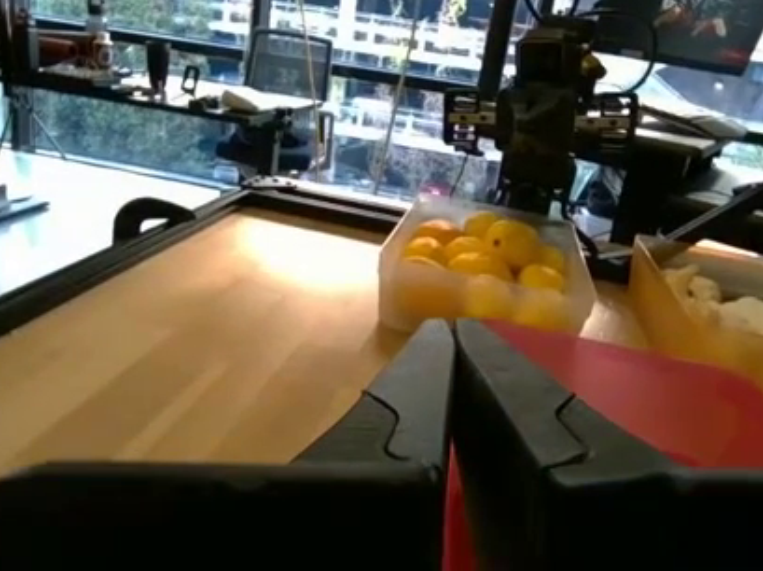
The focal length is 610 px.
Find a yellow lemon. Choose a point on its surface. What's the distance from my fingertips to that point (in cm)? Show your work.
Where the fingertips would meet: at (451, 347), depth ~ 11.0 cm
Yellow lemon: at (487, 292), depth ~ 50.8 cm
Forward = object depth - fingertip depth = 50.8 - 11.0 = 39.8 cm
Right of the fingertips ~ 6.7 cm
Down from the fingertips ~ 2.3 cm
Straight-line distance = sqrt(forward**2 + right**2 + down**2) = sqrt(39.8**2 + 6.7**2 + 2.3**2) = 40.4 cm
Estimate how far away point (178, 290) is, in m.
0.548
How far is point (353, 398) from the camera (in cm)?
42.8
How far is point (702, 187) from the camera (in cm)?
105.4
